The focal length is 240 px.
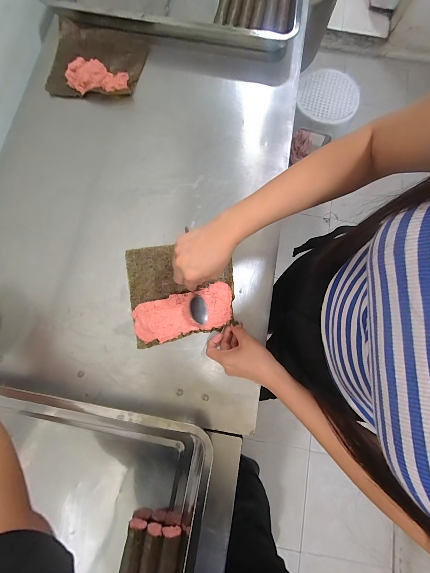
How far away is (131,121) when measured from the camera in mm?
547

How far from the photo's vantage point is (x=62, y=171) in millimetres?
520

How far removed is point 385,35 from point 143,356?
2392 millimetres

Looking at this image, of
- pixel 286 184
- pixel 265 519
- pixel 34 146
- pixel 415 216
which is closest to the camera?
pixel 415 216

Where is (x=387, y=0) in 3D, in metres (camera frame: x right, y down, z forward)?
(1.026, -1.700, 1.449)

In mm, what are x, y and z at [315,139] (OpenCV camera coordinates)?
(622, -904, 1504)

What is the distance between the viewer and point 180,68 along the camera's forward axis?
59.0cm

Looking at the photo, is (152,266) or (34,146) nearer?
(152,266)

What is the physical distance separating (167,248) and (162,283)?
7.1 cm

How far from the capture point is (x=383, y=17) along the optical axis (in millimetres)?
1513

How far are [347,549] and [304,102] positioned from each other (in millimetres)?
1867

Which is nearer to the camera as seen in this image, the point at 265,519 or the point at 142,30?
the point at 142,30

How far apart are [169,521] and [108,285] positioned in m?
0.41

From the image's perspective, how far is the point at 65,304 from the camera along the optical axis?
0.46 meters

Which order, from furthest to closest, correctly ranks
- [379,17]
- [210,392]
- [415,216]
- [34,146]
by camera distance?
1. [379,17]
2. [34,146]
3. [210,392]
4. [415,216]

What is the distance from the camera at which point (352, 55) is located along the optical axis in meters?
1.54

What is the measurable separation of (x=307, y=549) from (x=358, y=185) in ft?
4.91

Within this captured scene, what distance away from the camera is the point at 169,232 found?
49.1 centimetres

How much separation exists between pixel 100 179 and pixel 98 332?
32.1cm

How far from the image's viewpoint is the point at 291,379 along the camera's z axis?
0.35m

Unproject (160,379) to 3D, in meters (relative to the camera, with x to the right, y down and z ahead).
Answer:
(-0.096, 0.166, 0.435)

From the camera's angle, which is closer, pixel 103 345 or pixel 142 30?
pixel 103 345

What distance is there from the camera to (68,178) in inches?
20.33
